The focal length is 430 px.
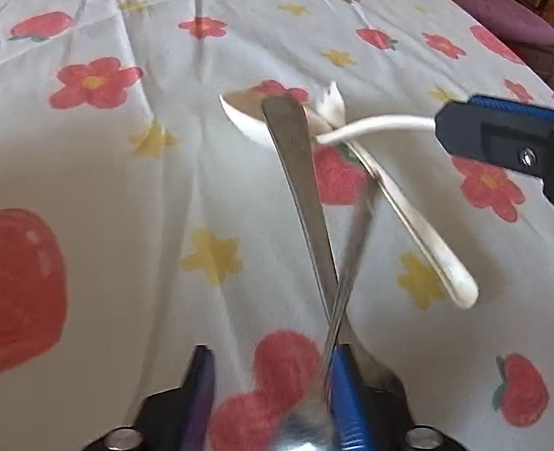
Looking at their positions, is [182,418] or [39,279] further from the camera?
[39,279]

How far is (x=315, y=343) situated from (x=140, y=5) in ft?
0.933

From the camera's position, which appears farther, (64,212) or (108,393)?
(64,212)

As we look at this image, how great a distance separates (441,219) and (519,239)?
2.13 inches

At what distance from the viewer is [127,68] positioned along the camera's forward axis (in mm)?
240

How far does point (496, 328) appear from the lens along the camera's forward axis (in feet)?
0.583

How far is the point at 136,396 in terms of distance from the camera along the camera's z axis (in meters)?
0.132

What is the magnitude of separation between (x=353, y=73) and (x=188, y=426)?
259 millimetres

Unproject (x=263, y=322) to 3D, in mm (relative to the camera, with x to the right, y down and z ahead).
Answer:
(-5, 36, 159)

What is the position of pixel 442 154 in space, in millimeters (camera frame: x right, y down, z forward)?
(101, -44, 247)

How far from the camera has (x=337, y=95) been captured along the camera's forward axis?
248 millimetres

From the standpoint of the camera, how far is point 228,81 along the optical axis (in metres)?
0.247

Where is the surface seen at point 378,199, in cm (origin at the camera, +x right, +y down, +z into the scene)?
(5.1, -1.3, 21.1)

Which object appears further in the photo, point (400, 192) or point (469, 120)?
point (400, 192)

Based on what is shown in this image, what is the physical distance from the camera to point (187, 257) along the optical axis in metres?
0.170

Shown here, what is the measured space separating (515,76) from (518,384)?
323mm

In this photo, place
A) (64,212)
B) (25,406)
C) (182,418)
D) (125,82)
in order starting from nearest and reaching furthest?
(182,418) < (25,406) < (64,212) < (125,82)

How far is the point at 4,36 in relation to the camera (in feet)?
0.813

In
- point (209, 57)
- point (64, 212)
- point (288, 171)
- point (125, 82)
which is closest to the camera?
point (64, 212)

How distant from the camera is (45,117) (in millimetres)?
204

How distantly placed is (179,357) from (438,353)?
10.4 cm

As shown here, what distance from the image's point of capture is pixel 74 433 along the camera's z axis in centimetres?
11.9

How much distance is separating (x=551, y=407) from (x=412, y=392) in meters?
0.078
